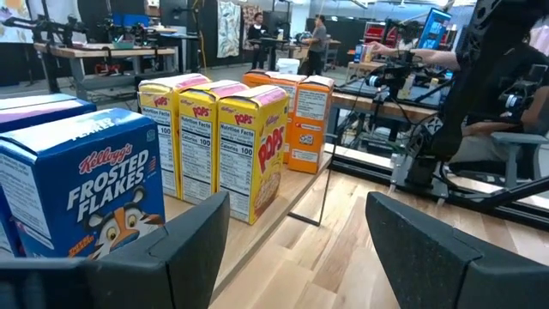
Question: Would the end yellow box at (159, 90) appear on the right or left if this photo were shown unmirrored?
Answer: Left

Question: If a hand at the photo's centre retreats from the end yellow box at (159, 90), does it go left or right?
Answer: Right

